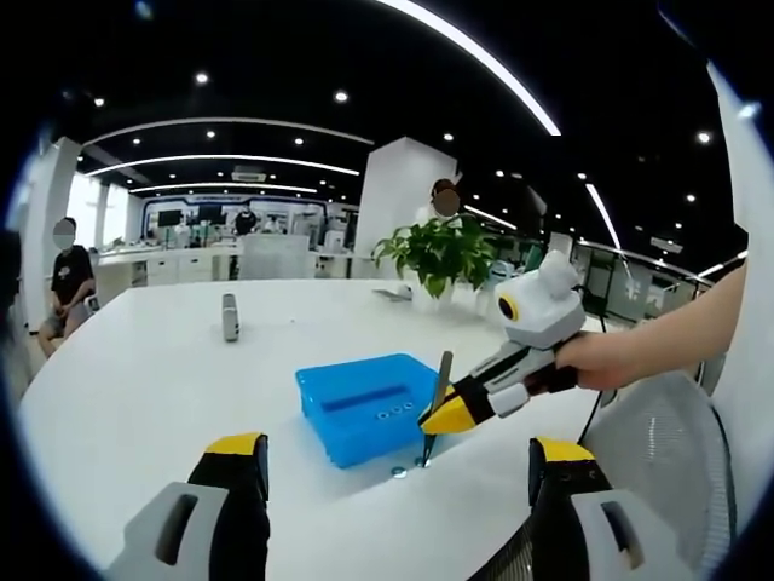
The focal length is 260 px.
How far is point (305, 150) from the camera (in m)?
3.63
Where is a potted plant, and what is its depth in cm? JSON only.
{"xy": [448, 251], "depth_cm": 72.3}
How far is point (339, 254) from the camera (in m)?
3.02
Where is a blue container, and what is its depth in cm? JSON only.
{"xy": [364, 406], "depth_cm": 31.3}
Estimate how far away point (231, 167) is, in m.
3.60
